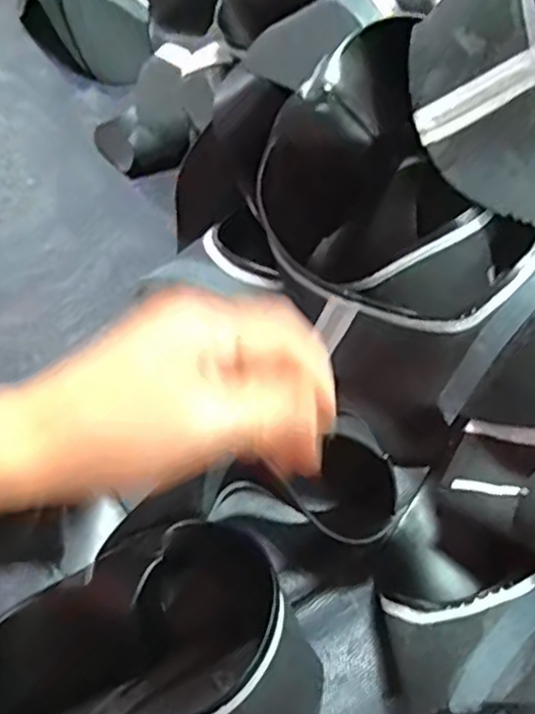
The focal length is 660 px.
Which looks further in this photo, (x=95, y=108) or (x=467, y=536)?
(x=95, y=108)

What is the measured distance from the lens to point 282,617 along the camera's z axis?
296 millimetres

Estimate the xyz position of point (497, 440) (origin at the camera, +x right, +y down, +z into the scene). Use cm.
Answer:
(12.1, 4.4, 33.8)

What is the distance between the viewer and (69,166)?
2.032 feet

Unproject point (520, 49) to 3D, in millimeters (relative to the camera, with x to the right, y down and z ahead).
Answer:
(118, -138, 326)

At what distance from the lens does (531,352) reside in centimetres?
31.8

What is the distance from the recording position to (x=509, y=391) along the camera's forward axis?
12.82 inches

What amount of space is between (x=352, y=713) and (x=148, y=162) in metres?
0.456

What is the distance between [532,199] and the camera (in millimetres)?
346

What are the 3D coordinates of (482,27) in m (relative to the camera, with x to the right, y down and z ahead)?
(0.100, -0.147, 0.328)

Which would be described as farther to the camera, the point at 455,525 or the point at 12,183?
the point at 12,183

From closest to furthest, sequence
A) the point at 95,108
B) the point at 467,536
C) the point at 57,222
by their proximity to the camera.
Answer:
1. the point at 467,536
2. the point at 57,222
3. the point at 95,108

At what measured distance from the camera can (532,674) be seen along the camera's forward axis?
0.243 m

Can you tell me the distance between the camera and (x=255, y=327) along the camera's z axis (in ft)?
0.817

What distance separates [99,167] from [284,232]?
27.6 cm

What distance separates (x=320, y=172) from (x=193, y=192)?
0.138m

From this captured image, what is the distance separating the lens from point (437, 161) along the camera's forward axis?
0.353 metres

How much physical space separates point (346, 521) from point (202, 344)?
0.201 m

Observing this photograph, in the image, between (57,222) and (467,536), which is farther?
(57,222)

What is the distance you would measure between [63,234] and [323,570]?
34.4 cm

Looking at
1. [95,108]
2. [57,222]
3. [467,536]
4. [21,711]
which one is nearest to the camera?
[21,711]

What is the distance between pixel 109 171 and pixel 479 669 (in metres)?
0.505

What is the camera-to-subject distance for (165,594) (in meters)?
0.345
